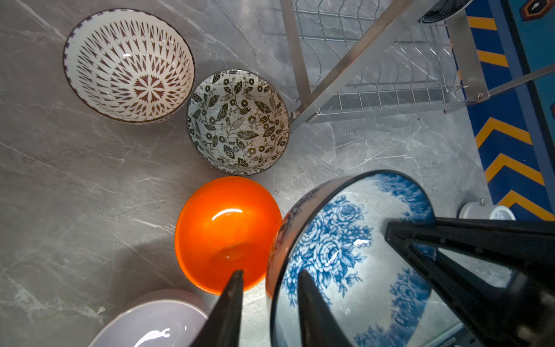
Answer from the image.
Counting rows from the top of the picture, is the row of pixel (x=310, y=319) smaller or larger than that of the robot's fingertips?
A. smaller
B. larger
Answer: B
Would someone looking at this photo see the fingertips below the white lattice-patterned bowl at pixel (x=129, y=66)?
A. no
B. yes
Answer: B
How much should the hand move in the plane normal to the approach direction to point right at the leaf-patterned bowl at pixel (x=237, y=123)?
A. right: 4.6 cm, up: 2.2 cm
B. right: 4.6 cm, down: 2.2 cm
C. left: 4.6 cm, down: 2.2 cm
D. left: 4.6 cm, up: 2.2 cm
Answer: D
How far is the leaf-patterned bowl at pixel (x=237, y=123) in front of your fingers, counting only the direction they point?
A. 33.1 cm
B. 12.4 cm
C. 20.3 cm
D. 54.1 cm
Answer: C
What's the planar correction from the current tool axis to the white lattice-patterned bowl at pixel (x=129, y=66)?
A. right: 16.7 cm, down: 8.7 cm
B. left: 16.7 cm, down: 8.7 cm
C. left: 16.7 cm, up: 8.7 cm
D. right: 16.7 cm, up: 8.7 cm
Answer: C
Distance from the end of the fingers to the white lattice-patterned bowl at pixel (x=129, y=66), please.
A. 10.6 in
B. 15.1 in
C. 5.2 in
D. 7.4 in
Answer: A
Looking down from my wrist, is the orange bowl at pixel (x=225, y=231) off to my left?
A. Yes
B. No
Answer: A
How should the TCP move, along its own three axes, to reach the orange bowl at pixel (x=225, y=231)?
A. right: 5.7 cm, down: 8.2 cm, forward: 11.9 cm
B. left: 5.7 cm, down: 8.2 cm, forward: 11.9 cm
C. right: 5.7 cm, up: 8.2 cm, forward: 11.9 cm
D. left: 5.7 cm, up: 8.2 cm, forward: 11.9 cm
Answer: B
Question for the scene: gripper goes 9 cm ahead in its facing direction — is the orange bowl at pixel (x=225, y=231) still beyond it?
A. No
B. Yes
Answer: B
